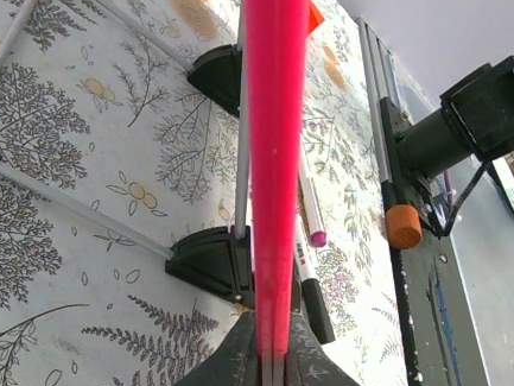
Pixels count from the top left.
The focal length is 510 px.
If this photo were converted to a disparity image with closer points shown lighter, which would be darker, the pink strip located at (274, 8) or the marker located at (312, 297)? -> the marker
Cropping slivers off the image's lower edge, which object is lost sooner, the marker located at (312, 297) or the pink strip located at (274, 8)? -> the marker
